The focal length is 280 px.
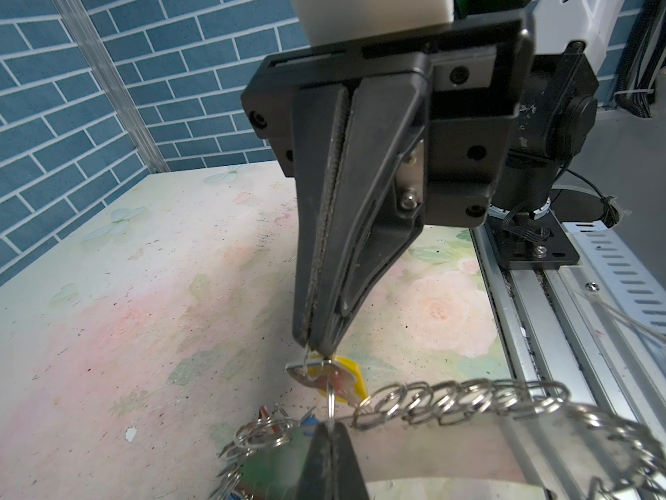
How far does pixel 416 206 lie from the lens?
11.2 centimetres

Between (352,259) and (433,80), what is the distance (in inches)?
2.43

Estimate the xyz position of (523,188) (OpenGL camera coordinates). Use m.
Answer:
(0.201, 0.059, -0.306)

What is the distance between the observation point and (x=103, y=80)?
2.131 feet

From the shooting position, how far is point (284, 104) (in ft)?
0.341

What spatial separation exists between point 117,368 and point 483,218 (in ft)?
1.155

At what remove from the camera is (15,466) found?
0.218 meters

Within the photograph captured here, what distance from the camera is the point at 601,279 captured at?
26.8 centimetres

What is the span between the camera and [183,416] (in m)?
0.229

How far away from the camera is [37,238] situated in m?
0.514

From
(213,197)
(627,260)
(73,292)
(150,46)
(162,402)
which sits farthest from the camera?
(150,46)

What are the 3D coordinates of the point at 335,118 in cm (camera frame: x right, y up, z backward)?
(0.1, 3.6, -8.8)

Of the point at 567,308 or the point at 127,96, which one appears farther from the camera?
the point at 127,96

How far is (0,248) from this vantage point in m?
0.464

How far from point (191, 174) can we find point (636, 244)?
76.4 cm

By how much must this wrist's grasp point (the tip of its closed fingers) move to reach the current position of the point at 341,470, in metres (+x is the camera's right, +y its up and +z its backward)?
(0.005, 0.005, 0.022)

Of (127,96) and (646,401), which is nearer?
(646,401)

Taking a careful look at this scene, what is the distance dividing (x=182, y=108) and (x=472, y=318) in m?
0.743

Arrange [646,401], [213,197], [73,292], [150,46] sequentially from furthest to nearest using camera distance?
[150,46] → [213,197] → [73,292] → [646,401]

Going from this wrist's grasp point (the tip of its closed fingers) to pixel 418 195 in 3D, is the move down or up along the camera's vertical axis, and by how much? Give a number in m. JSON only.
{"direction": "up", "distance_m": 0.077}

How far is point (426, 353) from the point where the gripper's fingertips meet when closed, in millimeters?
171

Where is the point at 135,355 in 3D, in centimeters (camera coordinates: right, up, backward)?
(-21.2, -10.5, -28.9)

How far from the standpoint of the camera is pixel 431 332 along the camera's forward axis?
0.253 m

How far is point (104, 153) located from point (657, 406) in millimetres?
927

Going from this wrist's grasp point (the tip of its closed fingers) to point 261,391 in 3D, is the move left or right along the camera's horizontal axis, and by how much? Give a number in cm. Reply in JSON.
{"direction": "left", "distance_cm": 6.0}

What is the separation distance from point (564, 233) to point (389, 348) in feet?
0.760

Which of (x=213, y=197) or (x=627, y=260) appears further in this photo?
(x=213, y=197)
